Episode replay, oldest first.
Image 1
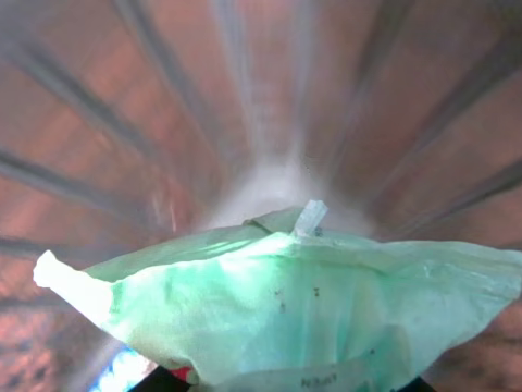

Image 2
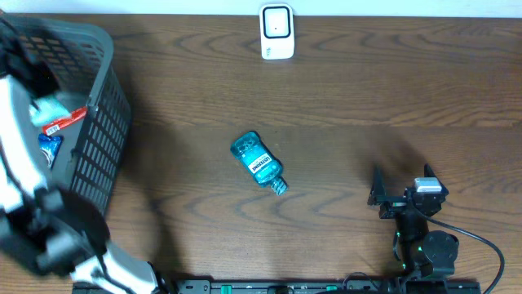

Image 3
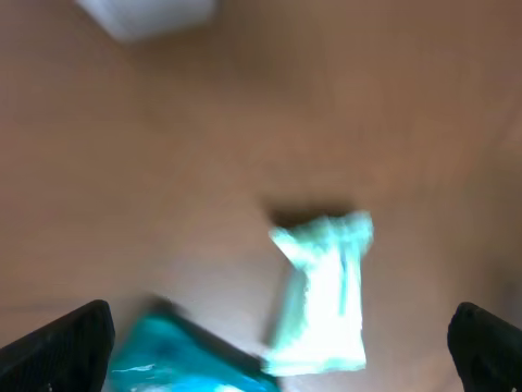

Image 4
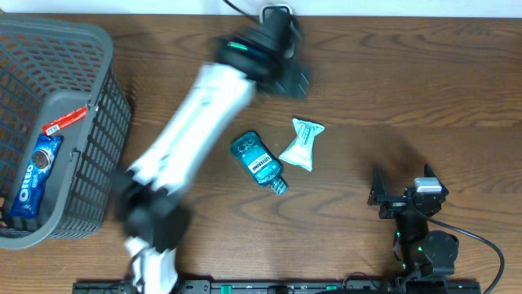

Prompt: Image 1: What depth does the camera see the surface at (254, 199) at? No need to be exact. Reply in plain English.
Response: As far as I can tell, the surface at (254, 199) is 29 cm from the camera.

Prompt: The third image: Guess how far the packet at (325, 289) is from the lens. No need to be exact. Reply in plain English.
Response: The photo places the packet at (325, 289) at a depth of 27 cm.

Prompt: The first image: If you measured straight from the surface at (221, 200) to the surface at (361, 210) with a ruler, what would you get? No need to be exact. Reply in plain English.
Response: Measured in 3D, the distance from the surface at (221, 200) to the surface at (361, 210) is 11 cm.

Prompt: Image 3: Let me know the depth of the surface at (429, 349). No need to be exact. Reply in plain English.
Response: The surface at (429, 349) sits 33 cm from the camera.

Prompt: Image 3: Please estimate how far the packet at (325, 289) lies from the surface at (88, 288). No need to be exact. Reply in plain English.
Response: The segment joining the packet at (325, 289) and the surface at (88, 288) has a length of 18 cm.

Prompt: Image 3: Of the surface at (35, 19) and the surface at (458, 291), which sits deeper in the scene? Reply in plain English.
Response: Depth comparison of the surface at (35, 19) and the surface at (458, 291): the farther is the surface at (458, 291).

